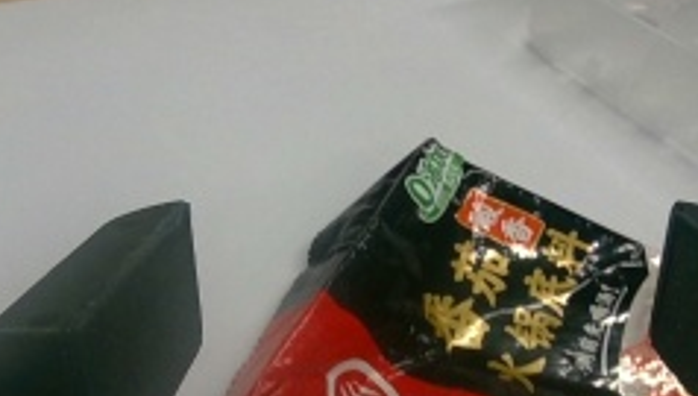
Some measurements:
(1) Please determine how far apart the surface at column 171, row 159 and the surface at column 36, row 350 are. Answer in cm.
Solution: 21.8 cm.
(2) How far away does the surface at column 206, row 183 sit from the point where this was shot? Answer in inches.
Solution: 10.7 in.
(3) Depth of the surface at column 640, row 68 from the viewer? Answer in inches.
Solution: 13.2 in.
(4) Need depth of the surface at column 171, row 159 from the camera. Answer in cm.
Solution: 27.9 cm.
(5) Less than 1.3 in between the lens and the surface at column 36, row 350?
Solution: No.
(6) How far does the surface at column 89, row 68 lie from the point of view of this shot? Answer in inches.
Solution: 12.6 in.
